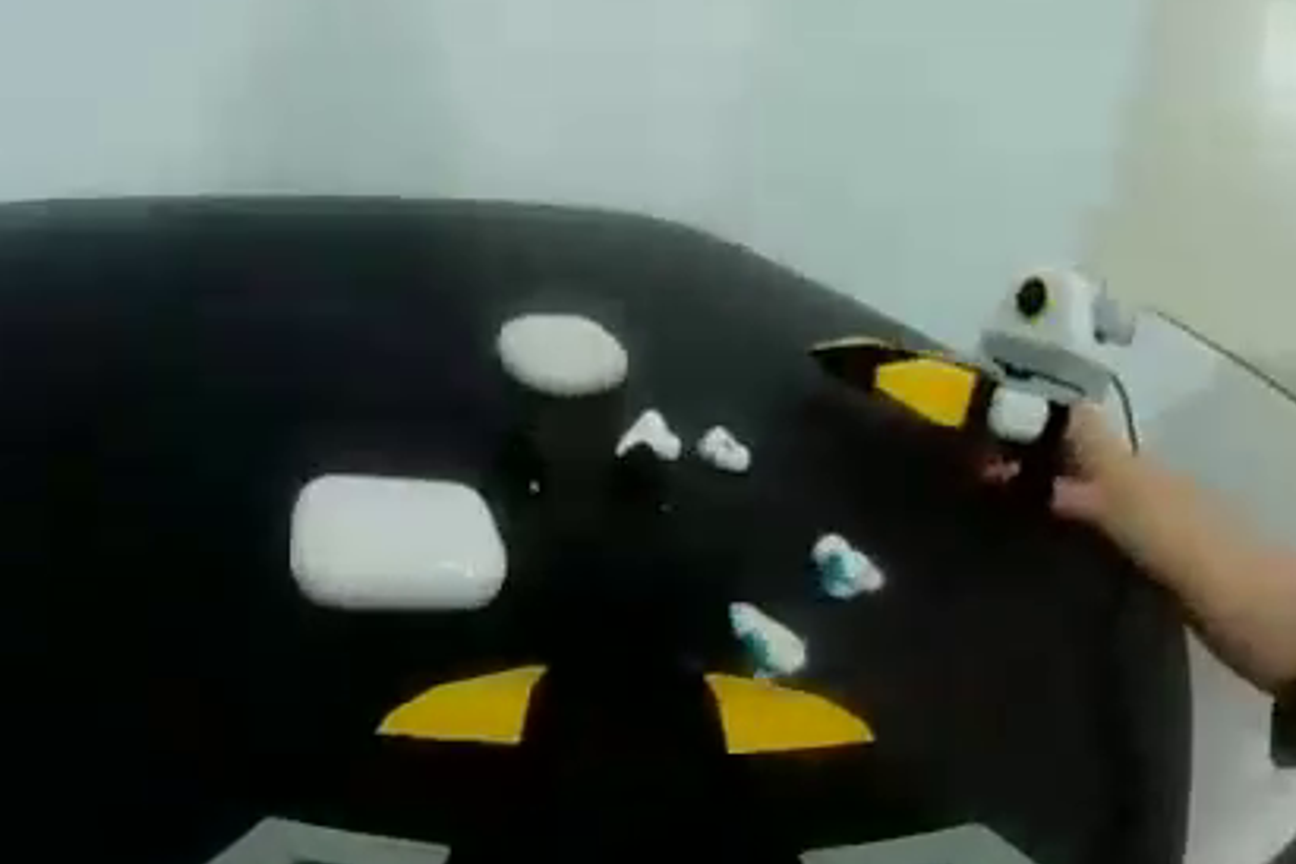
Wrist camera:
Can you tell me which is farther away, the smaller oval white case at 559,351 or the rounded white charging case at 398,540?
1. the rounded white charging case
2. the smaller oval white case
2
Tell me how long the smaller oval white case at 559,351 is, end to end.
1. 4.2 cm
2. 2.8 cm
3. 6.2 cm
3
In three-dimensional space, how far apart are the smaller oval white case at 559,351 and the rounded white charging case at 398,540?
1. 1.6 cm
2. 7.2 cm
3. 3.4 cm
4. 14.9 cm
4
